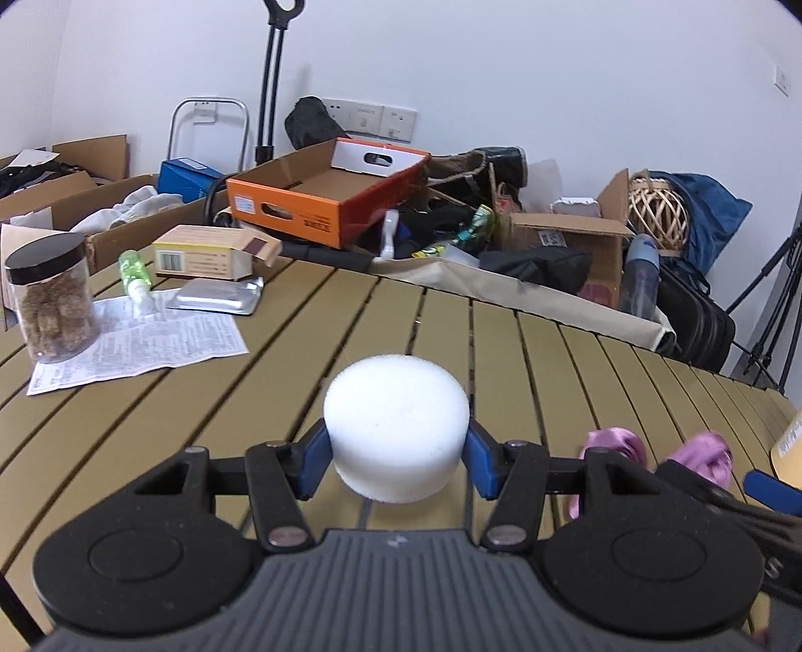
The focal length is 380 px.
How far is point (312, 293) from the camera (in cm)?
42.0
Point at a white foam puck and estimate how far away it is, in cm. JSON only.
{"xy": [395, 427], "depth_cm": 12.4}
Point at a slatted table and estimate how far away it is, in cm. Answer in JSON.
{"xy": [200, 416], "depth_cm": 23.1}
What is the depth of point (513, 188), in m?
0.78
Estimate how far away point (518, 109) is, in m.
0.80
